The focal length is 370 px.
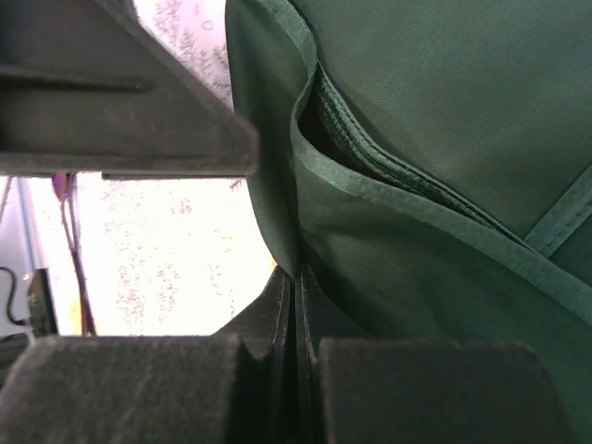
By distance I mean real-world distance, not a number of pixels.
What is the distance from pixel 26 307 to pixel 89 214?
0.644ft

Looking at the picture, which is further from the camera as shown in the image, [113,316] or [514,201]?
[113,316]

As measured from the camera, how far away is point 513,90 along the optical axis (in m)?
0.103

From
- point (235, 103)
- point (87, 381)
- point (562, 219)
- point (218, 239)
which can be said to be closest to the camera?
point (87, 381)

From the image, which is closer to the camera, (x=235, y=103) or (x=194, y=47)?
(x=235, y=103)

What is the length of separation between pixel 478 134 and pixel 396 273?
0.171ft

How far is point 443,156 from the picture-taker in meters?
0.116

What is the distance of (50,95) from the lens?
0.325 ft

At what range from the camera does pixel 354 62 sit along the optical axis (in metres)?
0.139

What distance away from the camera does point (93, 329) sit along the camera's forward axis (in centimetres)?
32.5

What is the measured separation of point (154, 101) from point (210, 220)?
10.9 cm

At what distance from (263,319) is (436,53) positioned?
98 mm

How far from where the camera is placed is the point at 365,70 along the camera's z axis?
13.6 cm

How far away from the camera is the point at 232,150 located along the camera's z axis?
106 millimetres

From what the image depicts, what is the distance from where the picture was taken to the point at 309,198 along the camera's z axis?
146 millimetres

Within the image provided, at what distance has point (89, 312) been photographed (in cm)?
33.1

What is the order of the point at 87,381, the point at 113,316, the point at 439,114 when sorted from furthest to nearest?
the point at 113,316 → the point at 439,114 → the point at 87,381

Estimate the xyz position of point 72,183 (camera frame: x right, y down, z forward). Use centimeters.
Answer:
(-22.2, -3.9, 36.4)

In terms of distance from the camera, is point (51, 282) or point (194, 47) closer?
point (194, 47)

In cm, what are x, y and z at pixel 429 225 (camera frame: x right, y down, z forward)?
(4.3, 0.1, 11.9)

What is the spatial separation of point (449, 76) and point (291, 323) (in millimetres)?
90

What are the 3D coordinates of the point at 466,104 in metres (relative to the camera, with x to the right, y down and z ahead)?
(0.052, -0.036, 0.112)

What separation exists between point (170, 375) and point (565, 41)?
0.119m
